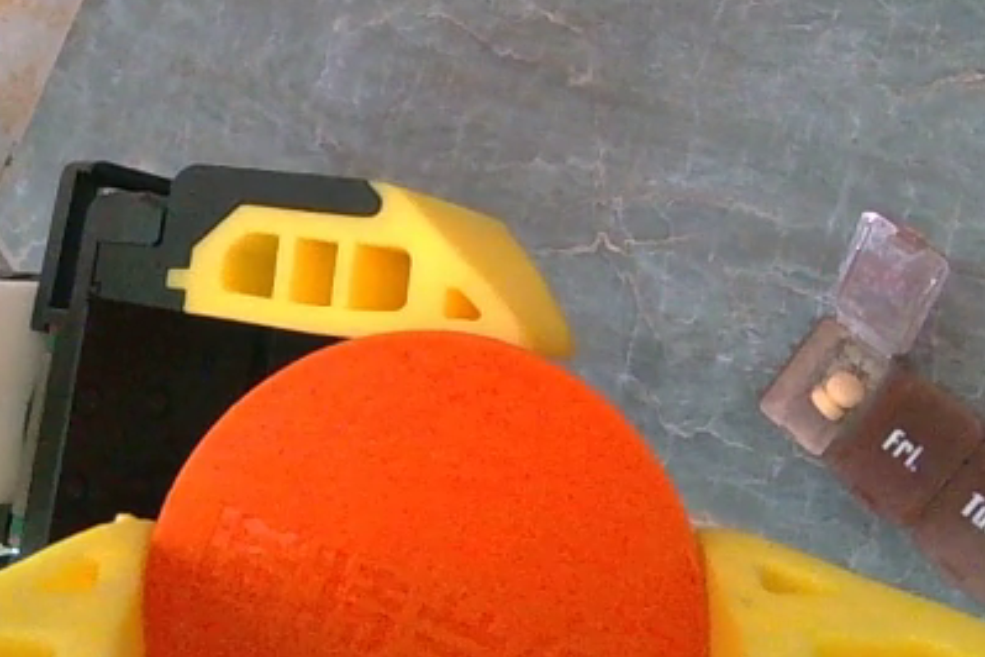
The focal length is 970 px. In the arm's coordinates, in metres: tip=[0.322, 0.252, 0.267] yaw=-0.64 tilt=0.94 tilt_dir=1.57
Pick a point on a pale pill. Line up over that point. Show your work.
Pale pill: at (840, 393)
Spot straight below the gripper: (440, 582)
Error right in the picture ≈ -0.031 m, ignoring height (the point only appears right of the landing spot because of the viewpoint)
Error up in the picture ≈ 0.033 m
Picture right, in the arm's axes = (cos(yaw), sin(yaw)) = (cos(-0.64), sin(-0.64)) = (0.802, -0.597)
Picture up, in the arm's axes = (-sin(yaw), cos(yaw)) = (0.597, 0.802)
Move = error right × picture right + error up × picture up = -0.031 × (0.802, -0.597) + 0.033 × (0.597, 0.802) = (-0.005, 0.045) m
Goal = tip + move = (0.322, 0.252) + (-0.005, 0.045) = (0.317, 0.297) m
Length of the move = √((-0.005)² + 0.045²) = 0.045 m
Lined up to begin with (within 0.02 m)? 0.045 ≥ 0.02, so no
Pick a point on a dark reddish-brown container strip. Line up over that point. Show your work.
Dark reddish-brown container strip: at (983, 500)
Spot straight below the gripper: (440, 582)
Error right in the picture ≈ 0.007 m
Error up in the picture ≈ 0.003 m
Picture right, in the arm's axes = (cos(yaw), sin(yaw)) = (cos(-0.64), sin(-0.64)) = (0.802, -0.597)
Picture up, in the arm's axes = (-sin(yaw), cos(yaw)) = (0.597, 0.802)
Move = error right × picture right + error up × picture up = 0.007 × (0.802, -0.597) + 0.003 × (0.597, 0.802) = (0.007, -0.002) m
Goal = tip + move = (0.322, 0.252) + (0.007, -0.002) = (0.329, 0.250) m
Length of the move = √(0.007² + (-0.002)²) = 0.007 m
Lined up to begin with (within 0.02 m)? 0.007 < 0.02, so yes
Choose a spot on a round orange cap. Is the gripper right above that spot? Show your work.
Round orange cap: at (428, 584)
Spot straight below the gripper: (440, 582)
Error right in the picture ≈ 0.007 m
Error up in the picture ≈ 0.001 m
Picture right, in the arm's axes = (cos(yaw), sin(yaw)) = (cos(-0.64), sin(-0.64)) = (0.802, -0.597)
Picture up, in the arm's axes = (-sin(yaw), cos(yaw)) = (0.597, 0.802)
Move = error right × picture right + error up × picture up = 0.007 × (0.802, -0.597) + 0.001 × (0.597, 0.802) = (0.006, -0.003) m
Goal = tip + move = (0.322, 0.252) + (0.006, -0.003) = (0.328, 0.249) m
Length of the move = √(0.006² + (-0.003)²) = 0.007 m
Lined up (within 0.02 m)? 0.007 < 0.02, so yes
